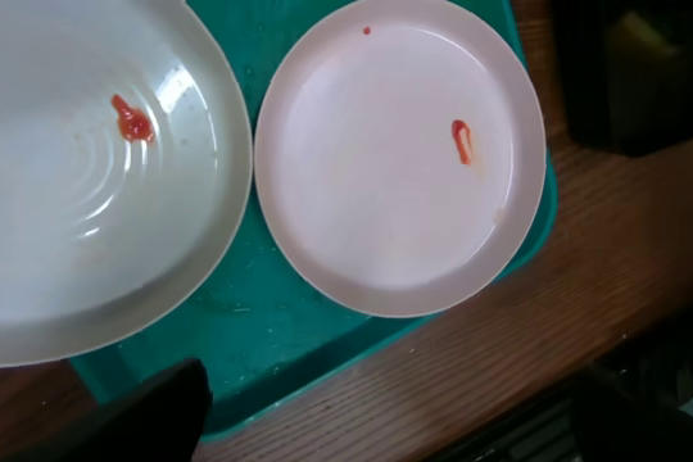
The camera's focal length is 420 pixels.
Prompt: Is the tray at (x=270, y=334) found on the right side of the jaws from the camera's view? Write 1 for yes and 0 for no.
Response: 0

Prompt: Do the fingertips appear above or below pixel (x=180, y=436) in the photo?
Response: above

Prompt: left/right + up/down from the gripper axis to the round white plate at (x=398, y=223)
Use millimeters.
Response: right by 6 mm / down by 40 mm

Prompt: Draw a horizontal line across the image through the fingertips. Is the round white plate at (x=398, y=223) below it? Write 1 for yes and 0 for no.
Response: 0

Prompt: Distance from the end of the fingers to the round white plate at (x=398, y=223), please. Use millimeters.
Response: 175 mm

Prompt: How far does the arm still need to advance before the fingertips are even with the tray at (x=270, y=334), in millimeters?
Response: 126 mm

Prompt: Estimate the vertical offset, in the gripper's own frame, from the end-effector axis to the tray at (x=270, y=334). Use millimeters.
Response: down by 92 mm

